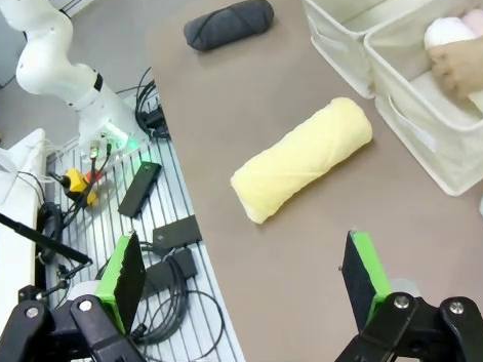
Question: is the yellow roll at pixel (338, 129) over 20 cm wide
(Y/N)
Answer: N

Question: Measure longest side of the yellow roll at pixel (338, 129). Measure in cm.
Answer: approximately 21.8 cm

